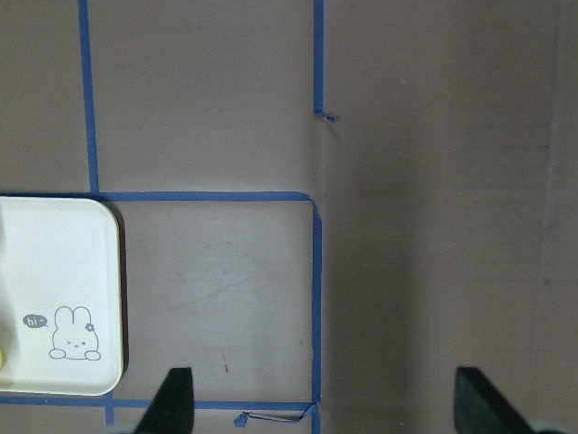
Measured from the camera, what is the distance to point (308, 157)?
45.1cm

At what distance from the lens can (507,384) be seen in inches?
18.66

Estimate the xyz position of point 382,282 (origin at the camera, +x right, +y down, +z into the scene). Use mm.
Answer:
(102, 71, 465)

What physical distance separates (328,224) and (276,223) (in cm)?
5.6

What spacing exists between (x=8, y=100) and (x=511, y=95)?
523 mm

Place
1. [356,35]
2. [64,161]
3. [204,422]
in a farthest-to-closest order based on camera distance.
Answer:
[204,422], [64,161], [356,35]

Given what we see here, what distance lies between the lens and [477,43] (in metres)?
0.43

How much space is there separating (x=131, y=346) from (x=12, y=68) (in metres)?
0.32

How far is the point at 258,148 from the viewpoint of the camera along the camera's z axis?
45.3 centimetres

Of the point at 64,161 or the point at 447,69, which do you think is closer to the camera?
the point at 447,69

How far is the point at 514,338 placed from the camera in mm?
467

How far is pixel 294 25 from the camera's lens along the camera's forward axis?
1.427 feet

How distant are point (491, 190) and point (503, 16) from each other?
172mm

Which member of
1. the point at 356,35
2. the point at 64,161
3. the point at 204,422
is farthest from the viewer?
the point at 204,422

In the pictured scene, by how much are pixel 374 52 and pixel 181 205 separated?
256 mm

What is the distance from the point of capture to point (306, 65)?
1.442ft

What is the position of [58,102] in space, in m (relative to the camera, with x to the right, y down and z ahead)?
(-0.242, -0.120, 0.457)

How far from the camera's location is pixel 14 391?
49.4cm

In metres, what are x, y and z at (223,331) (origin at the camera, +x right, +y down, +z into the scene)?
(-0.074, 0.128, 0.481)

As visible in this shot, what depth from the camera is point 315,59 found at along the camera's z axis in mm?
438

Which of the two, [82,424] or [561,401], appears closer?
[561,401]

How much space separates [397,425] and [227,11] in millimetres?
483

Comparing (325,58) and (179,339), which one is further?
(179,339)
